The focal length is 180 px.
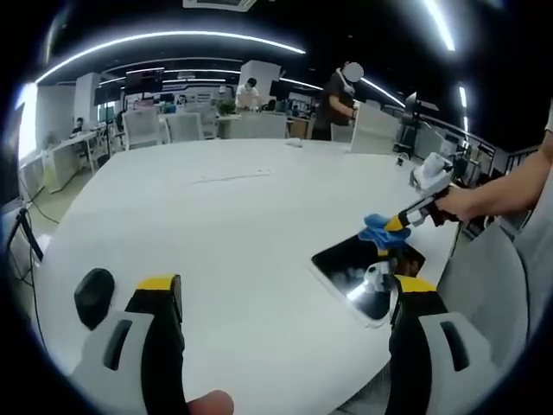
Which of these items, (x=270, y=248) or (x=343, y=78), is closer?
(x=270, y=248)

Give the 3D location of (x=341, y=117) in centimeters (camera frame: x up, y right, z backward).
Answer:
(89.4, 58.1, -162.3)

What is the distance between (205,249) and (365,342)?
0.309 m

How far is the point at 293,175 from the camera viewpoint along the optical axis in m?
0.719

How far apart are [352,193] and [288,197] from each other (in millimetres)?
268

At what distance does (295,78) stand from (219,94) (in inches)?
84.75

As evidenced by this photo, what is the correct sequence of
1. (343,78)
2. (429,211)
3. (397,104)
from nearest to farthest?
(429,211) → (343,78) → (397,104)

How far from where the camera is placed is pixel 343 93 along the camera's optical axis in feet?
5.111

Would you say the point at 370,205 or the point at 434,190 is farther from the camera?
the point at 370,205

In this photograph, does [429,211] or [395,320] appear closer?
[395,320]

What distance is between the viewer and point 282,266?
0.304 metres

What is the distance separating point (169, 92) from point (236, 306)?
5.697 metres

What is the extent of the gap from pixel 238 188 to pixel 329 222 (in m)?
0.286

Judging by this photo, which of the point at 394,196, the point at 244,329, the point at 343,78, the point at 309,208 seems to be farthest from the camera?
the point at 343,78

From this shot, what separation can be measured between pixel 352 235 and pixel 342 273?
0.441 ft

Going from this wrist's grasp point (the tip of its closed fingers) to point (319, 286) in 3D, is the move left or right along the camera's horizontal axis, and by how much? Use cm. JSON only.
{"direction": "right", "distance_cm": 6.0}

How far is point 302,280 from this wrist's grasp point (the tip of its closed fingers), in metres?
0.175

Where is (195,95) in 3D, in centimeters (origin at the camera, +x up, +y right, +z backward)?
(307.4, -244.9, -398.3)

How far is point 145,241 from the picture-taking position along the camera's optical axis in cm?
29.1

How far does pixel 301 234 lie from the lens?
0.391 meters

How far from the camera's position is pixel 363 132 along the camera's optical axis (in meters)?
1.226

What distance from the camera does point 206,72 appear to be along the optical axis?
3.728 m

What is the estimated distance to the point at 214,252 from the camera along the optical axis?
1.012 feet

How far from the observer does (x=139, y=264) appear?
24.2cm

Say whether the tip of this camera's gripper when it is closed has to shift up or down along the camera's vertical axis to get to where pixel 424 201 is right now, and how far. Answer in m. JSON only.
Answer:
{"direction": "up", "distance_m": 0.061}

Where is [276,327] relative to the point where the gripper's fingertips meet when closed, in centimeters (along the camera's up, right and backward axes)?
(-11.0, -0.7, -8.0)

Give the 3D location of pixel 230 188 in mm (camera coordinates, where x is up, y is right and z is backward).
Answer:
(56, -165, -548)
